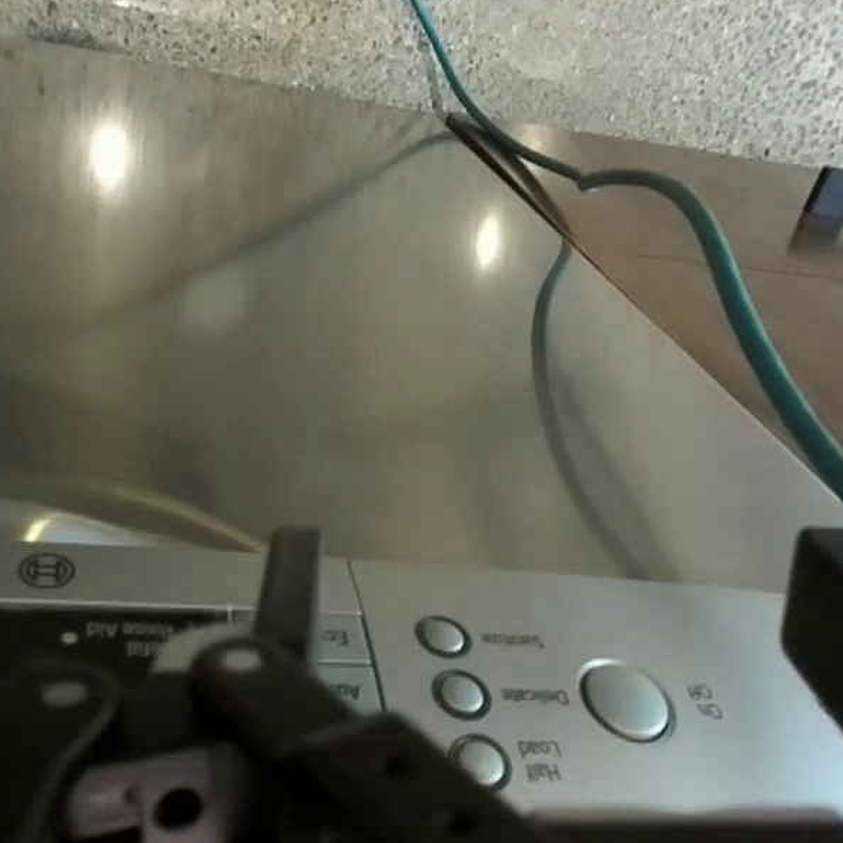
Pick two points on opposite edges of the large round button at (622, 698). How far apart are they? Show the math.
Actual size ≈ 2.1 cm
Edge pixels: (592, 667), (659, 735)
Size in the image = √((659 - 592)² + (735 - 667)²) = 95 px
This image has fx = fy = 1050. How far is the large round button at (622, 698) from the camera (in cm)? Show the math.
Depth = focal length × actual size / size in the image = 1050 × 2.1 / 95 = 23.2 cm
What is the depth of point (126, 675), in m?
0.21
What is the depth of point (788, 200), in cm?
80.8
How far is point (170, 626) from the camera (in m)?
0.22
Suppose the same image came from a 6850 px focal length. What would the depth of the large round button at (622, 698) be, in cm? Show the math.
Depth = focal length × actual size / size in the image = 6850 × 2.1 / 95 = 151.4 cm
